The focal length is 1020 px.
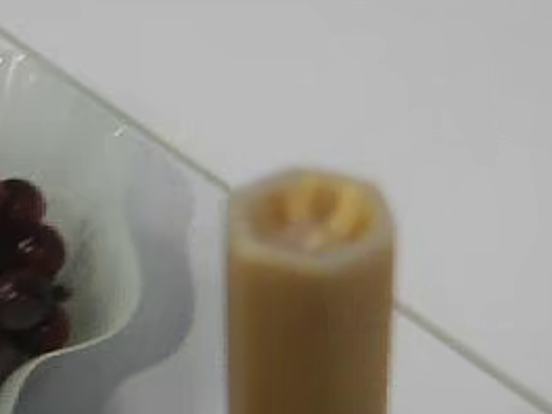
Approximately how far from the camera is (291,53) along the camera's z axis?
1.690ft

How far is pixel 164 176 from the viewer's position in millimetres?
459

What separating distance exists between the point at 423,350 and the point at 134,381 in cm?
11.0

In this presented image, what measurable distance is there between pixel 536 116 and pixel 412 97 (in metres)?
0.058

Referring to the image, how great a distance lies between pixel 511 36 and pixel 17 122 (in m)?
0.245

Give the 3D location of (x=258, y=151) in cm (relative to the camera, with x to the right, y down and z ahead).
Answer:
(-0.8, -2.5, 46.7)

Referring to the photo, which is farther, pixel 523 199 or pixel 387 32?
pixel 387 32

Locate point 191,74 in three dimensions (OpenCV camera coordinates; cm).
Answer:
(-4.1, -6.4, 50.7)

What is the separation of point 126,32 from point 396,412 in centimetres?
26.1

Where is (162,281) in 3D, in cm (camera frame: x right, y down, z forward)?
(-4.6, 3.0, 41.7)

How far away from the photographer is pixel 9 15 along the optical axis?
1.791 ft

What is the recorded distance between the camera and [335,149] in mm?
466

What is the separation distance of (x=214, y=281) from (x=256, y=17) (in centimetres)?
17.6

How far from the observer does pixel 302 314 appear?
2.88 inches

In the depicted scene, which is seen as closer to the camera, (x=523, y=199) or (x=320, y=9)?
(x=523, y=199)

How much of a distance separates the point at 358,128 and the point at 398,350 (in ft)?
0.414

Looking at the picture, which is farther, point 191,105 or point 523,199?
point 191,105

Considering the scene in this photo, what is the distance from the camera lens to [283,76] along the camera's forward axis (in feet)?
1.650

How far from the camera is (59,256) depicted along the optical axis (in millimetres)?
339

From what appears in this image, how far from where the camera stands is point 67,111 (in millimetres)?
417

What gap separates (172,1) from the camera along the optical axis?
550mm
